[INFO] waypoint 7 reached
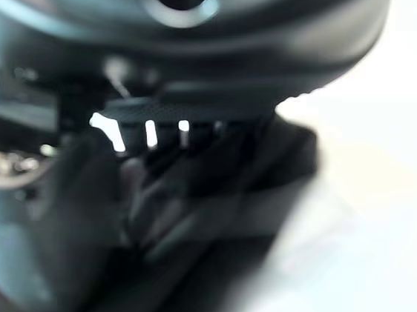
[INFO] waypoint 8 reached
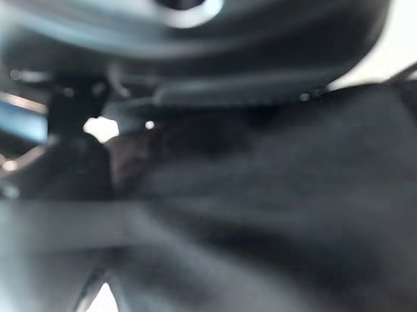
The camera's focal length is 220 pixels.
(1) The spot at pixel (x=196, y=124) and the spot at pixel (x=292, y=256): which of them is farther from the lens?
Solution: The spot at pixel (x=196, y=124).
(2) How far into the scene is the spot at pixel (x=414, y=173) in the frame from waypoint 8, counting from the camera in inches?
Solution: 2.6 inches.
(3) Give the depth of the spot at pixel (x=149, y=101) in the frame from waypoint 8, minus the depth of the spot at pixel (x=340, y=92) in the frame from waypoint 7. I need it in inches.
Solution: -1.6 inches.
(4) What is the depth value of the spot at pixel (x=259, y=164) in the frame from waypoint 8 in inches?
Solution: 3.0 inches.
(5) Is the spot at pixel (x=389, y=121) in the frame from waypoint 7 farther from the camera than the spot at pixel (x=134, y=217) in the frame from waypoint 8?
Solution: Yep.
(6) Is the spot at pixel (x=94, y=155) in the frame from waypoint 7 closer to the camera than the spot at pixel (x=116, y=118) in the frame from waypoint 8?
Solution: Yep.
